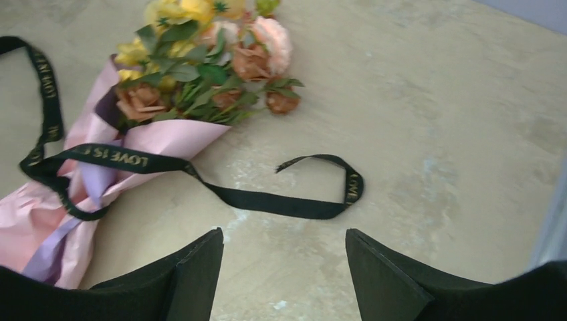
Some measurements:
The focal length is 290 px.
(1) On which side of the black ribbon at (111, 156), right or left as the camera sees it, should a brace go so it doesn't tip when the gripper pulls it sideways?
Solution: right
(2) Drag the black ribbon at (111, 156) horizontally toward the nearest side edge of the frame. Which of its sides is at the back, left or right?
Solution: right
(3) Would the pink wrap at (32, 212) have to move rightward in the picture to reach its centre?
Solution: yes
